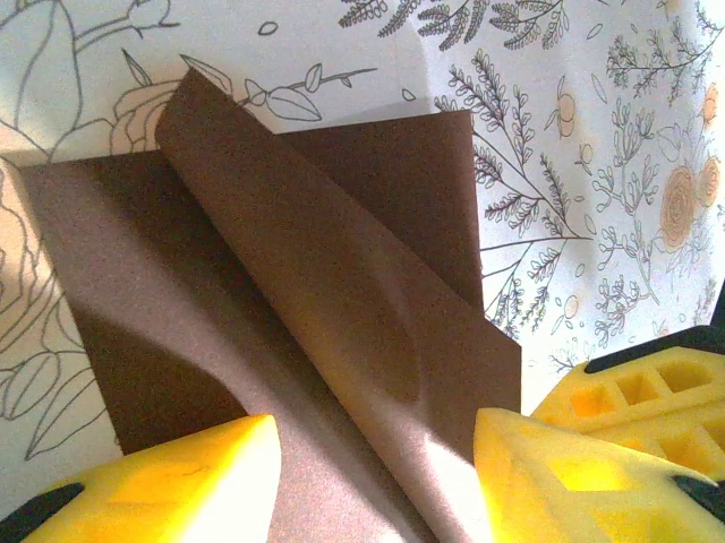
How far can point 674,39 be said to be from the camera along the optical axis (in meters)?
0.183

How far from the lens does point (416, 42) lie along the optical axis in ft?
0.342

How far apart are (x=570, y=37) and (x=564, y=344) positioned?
105mm

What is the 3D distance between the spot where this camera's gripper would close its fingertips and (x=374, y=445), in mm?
16

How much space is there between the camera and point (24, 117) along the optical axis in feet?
0.210

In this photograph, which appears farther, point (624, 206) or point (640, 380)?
point (624, 206)

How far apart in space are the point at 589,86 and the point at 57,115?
15.5 cm

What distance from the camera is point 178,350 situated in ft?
0.266

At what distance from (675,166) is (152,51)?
8.63 inches

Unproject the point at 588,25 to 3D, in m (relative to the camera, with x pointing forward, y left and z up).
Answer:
(0.145, -0.074, 0.082)

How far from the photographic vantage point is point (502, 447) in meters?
0.074

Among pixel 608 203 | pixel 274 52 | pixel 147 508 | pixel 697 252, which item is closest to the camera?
pixel 147 508

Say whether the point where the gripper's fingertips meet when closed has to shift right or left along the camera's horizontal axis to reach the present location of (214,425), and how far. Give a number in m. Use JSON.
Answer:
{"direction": "left", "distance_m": 0.032}

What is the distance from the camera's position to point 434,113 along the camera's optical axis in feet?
0.359

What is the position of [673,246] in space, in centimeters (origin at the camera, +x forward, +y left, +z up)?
(21.0, -14.8, 1.3)

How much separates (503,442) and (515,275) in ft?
0.244

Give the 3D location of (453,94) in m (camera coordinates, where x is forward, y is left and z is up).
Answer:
(0.113, -0.023, 0.046)

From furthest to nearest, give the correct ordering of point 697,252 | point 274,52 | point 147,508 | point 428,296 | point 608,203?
point 697,252
point 608,203
point 428,296
point 274,52
point 147,508

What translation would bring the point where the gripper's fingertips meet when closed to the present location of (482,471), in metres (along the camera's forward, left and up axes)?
(-0.008, -0.021, -0.005)

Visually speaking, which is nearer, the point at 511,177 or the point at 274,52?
the point at 274,52

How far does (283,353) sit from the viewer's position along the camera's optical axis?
3.65 inches

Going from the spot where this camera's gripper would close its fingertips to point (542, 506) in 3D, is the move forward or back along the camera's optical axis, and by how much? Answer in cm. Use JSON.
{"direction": "back", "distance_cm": 3.6}

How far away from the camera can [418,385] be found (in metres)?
0.109

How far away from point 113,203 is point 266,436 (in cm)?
5.1

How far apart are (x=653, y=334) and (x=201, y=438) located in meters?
0.213

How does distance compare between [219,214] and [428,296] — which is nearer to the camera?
[219,214]

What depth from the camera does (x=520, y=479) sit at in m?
0.065
